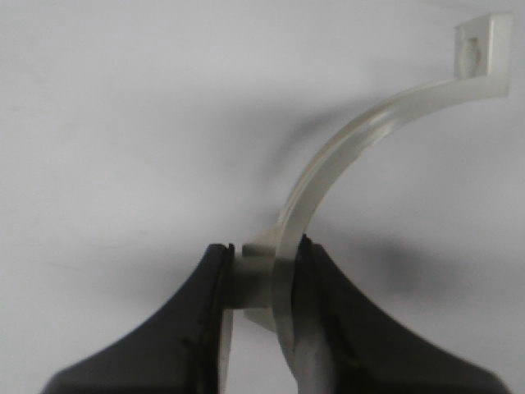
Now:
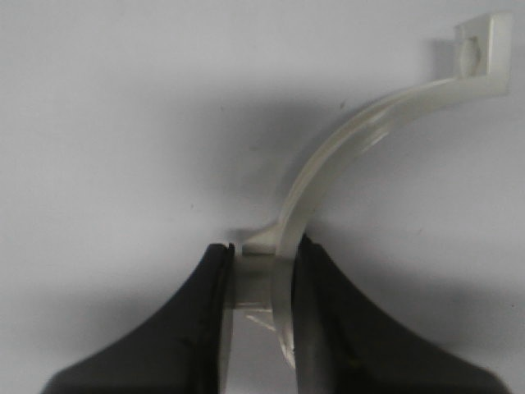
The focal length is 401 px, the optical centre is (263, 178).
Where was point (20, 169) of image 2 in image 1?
[426, 229]
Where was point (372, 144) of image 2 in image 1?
moved
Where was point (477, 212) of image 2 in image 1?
out of view
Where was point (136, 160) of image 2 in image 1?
[512, 226]
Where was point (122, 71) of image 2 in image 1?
[509, 160]
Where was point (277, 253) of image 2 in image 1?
moved
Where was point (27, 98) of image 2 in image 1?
[437, 178]
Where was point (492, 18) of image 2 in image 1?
moved
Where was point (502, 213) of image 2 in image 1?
out of view
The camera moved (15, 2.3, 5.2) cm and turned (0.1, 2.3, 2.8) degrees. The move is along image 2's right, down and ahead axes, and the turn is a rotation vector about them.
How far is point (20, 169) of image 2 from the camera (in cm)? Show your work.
Same point in image 1: (426, 229)
Lens distortion: small
Without the rotation = (426, 229) rotated by (-0.1, -2.3, -2.8) degrees = (410, 221)
Disparity in x = 410 - 20 = 390 px
Pixels from centre = 410 - 263 = 147 px
Depth = (focal length * move right - pixels from centre * move ahead) / disparity = (401 * 15 - 147 * 5.2) / 390 = (6015 - 764.4) / 390 = 5250.6 / 390 = 13.5 cm
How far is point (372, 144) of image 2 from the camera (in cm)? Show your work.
Same point in image 1: it moved, so can't triangulate
Depth by eye: about 12.3 cm
